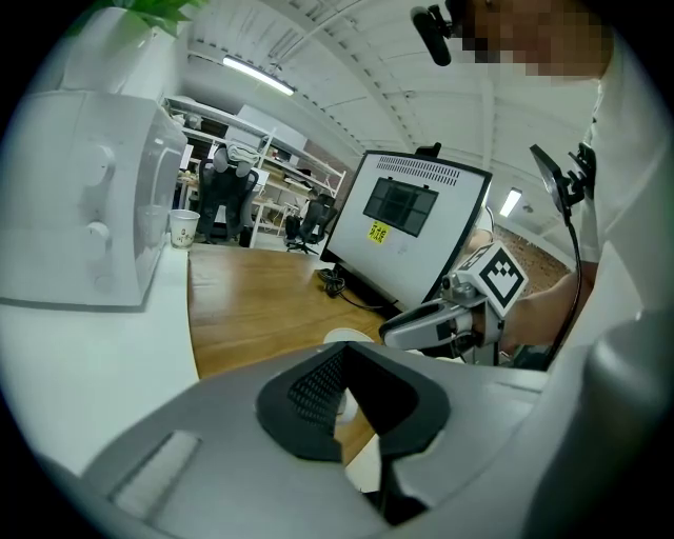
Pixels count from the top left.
Verify: the point at column 394, row 320 has smaller depth from the camera than the point at column 455, row 147. True or false?
True

Report the depth difference of the point at column 352, row 324 with respect to the point at column 238, row 355.
7.5 in

i need the depth for the point at column 338, row 195
151.7 in

Measure the point at column 338, row 195 to the point at column 455, row 147, straight line.
108.7 in

From the camera, how far is the point at column 381, row 153?
18.3 in

